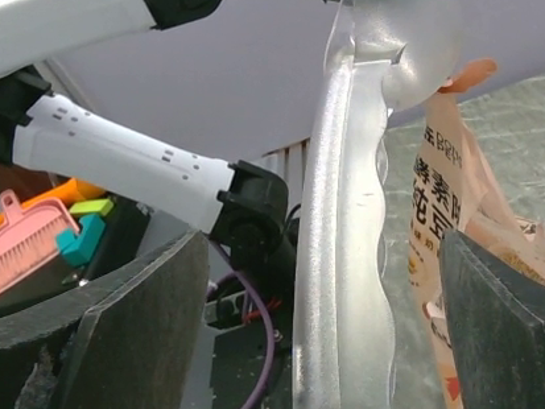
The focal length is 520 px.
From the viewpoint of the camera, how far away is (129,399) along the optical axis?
0.322 feet

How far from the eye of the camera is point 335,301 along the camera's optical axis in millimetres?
109

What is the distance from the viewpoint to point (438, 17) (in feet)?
0.544

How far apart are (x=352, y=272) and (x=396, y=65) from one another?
77 mm

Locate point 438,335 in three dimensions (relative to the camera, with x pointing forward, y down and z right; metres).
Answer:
(0.307, 0.080, 0.101)

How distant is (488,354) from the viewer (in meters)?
0.091

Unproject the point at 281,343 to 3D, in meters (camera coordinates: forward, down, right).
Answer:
(0.545, 0.143, 0.011)

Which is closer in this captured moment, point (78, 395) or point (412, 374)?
point (78, 395)

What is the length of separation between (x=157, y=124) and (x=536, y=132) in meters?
0.557

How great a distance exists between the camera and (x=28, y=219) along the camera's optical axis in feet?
2.758

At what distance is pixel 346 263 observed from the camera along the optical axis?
0.113 m

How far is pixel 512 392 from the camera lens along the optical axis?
0.079m

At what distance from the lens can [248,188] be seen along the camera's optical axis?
1.754 ft

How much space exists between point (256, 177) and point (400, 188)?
210 millimetres

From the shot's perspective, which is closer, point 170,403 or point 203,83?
point 170,403

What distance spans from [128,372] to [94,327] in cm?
1.6

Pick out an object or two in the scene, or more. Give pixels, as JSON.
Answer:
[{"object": "clear scoop", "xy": [345, 259]}]

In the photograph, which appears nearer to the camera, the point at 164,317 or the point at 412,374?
the point at 164,317
